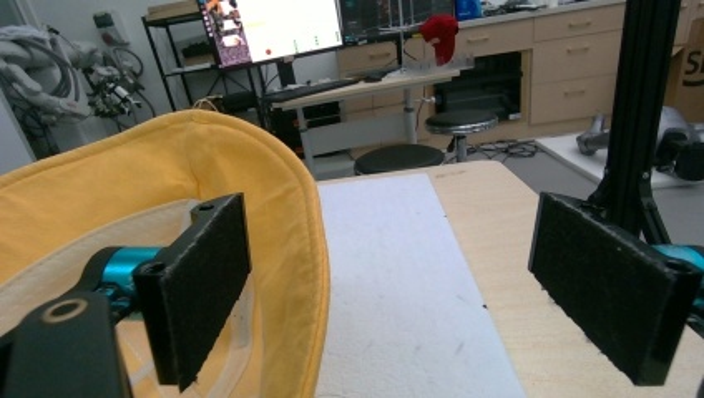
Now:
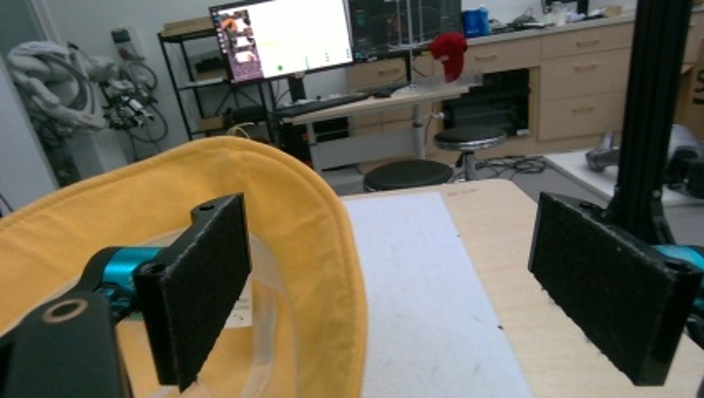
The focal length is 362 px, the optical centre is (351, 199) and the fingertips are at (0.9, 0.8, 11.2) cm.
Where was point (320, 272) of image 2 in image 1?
[286, 247]
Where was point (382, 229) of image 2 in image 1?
[368, 211]
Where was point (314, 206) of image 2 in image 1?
[283, 179]
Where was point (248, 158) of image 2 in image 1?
[215, 131]
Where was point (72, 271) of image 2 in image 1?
[33, 254]
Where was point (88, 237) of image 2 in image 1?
[50, 220]
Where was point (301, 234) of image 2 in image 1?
[269, 209]
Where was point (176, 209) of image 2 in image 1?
[143, 188]
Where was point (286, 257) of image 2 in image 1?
[254, 234]
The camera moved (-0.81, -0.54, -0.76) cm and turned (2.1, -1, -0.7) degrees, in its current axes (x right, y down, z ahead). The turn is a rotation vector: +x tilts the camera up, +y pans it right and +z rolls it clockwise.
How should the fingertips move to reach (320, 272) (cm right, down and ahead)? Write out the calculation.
Same point in image 1: (286, 247)
Lens distortion: small
Corrected for the turn = (286, 247) rotated by (-2.1, 1, 0.7) degrees = (291, 260)
Disparity in x = 291 - 320 = -29 px
Pixels from centre = 291 - 351 = -60 px
Depth = (focal length × move right - pixels from centre × move ahead) / disparity = (362 × (-0.81) - (-60) × (-0.76)) / (-29) = (-293.22 - 45.6) / (-29) = -338.82 / (-29) = 11.7 cm
Right of the camera = (x - centre x) × depth / focal length = (320 - 351) × 11.7 / 362 = -1.0 cm
Down from the camera = (y - centre y) × depth / focal length = (272 - 199) × 11.7 / 362 = 2.4 cm
From the fingertips = (right, down, depth) - fingertips = (-1.0, 2.4, 11.7) - (0.9, 0.8, 11.2) = (-1.9, 1.6, 0.5) cm
Is that point where the fingertips would close? maybe
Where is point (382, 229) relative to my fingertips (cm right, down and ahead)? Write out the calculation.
Same point in image 1: (368, 211)
Lens distortion: small
Corrected for the turn = (368, 211) rotated by (-2.1, 1, 0.7) degrees = (374, 225)
Disparity in x = 374 - 382 = -8 px, too small to triangulate
Estimated depth ≈ 37.6 cm
Right of the camera = (x - centre x) × depth / focal length = (382 - 351) × 37.6 / 362 = 3.2 cm
Down from the camera = (y - centre y) × depth / focal length = (229 - 199) × 37.6 / 362 = 3.1 cm
From the fingertips = (right, down, depth) - fingertips = (3.2, 3.1, 37.6) - (0.9, 0.8, 11.2) = (2.3, 2.3, 26.4) cm
Is that point where the fingertips would close? no
